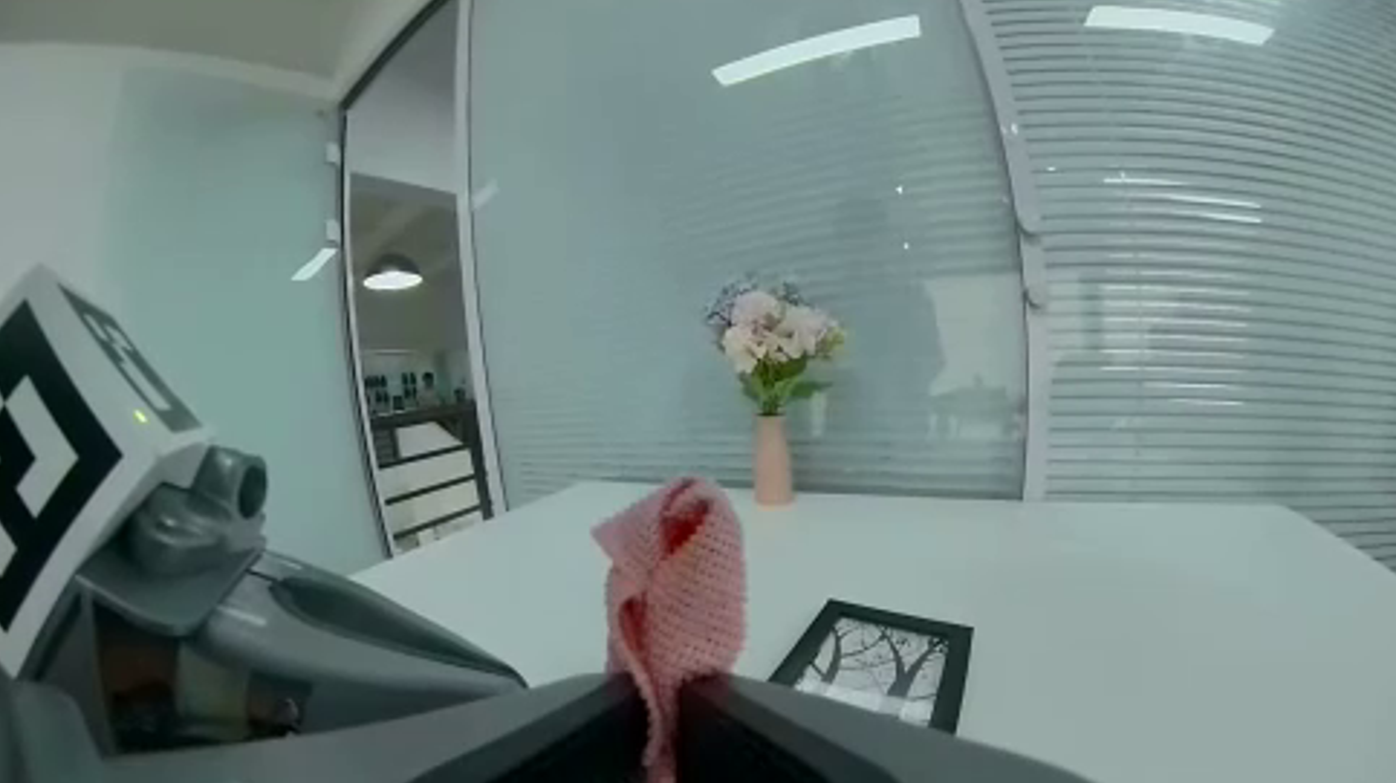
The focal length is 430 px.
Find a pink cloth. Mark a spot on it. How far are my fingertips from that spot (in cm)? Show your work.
Where the fingertips would meet: pixel (635, 661), depth ≈ 10.7 cm
Pink cloth: pixel (674, 582), depth ≈ 10.6 cm
Forward = object depth − fingertip depth = 10.6 − 10.7 = -0.1 cm
Right of the fingertips ≈ 1.0 cm
Down from the fingertips ≈ -2.2 cm
Distance = √(forward² + right² + down²) = √((-0.1)² + 1.0² + (-2.2)²) = 2.4 cm
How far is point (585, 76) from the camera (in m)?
0.717
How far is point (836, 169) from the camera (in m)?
0.548
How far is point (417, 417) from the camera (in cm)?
185.5
